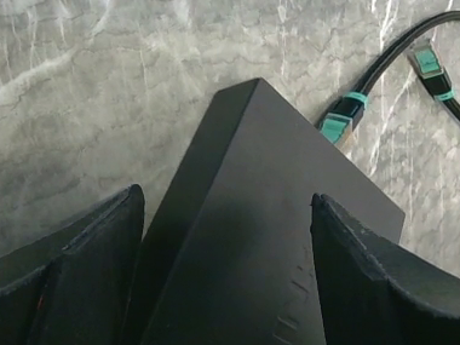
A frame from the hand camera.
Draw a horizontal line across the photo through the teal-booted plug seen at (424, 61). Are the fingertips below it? Yes.
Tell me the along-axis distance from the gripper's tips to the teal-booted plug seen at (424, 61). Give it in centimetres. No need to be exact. The teal-booted plug seen at (424, 61) is 14 cm ahead.
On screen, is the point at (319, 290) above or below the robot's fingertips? In the image, the point at (319, 290) is below the robot's fingertips.
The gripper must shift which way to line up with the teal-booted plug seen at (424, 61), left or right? The answer is right.
